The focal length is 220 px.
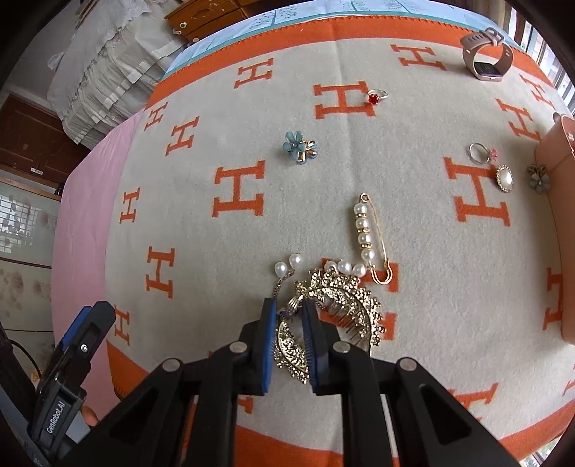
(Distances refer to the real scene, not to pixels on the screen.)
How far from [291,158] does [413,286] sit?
0.379 ft

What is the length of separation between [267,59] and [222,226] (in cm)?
19.8

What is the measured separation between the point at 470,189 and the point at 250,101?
0.644 feet

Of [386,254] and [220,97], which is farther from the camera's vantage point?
[220,97]

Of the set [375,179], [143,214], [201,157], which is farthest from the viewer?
[143,214]

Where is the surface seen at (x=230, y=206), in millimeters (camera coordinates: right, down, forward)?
(-43, -31, 159)

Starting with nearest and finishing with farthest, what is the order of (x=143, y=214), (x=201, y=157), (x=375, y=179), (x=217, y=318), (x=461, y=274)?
1. (x=461, y=274)
2. (x=375, y=179)
3. (x=217, y=318)
4. (x=201, y=157)
5. (x=143, y=214)

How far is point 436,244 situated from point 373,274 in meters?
0.04

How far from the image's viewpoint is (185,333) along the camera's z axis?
16.0cm

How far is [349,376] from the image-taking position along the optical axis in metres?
0.06

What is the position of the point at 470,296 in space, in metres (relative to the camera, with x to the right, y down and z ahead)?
(0.107, 0.029, 0.094)

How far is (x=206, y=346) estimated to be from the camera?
0.496ft

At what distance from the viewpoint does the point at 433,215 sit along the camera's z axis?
0.11m

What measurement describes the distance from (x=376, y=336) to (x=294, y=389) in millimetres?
64

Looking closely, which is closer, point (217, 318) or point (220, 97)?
point (217, 318)

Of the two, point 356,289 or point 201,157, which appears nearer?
point 356,289

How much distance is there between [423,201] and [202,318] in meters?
0.17

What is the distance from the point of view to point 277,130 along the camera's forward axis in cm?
15.6

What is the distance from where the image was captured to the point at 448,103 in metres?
0.11

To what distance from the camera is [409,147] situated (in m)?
0.12

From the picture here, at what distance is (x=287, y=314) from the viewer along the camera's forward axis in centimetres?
12.8

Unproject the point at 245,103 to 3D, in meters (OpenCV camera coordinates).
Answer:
(-0.041, -0.138, 0.175)

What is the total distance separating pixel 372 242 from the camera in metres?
0.12
